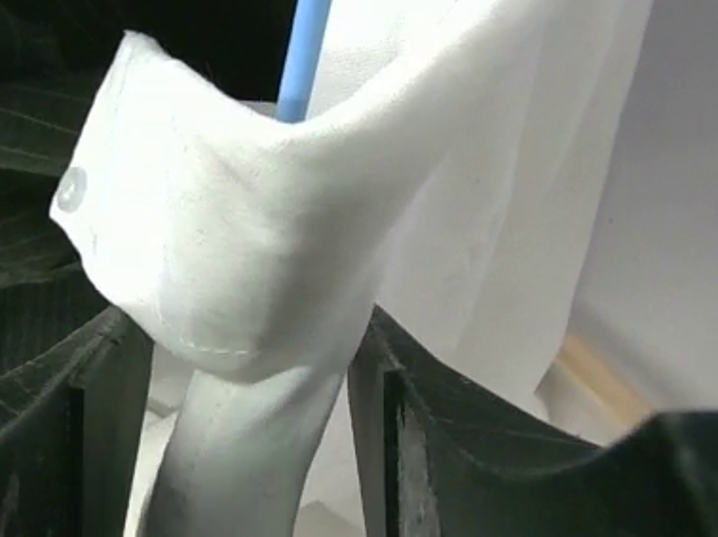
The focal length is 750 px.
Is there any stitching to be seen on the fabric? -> Yes, a line of stitching runs near the edge of the folded piece.
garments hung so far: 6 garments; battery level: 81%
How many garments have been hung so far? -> So far, 6 garments have been hung.
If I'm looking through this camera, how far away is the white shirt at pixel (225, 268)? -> 11.6 centimetres
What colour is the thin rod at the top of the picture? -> The rod is light blue.
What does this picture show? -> A close-up from a gripper camera shows white fabric with a button held between two dark gripper fingers, with a blue rod behind part of it.
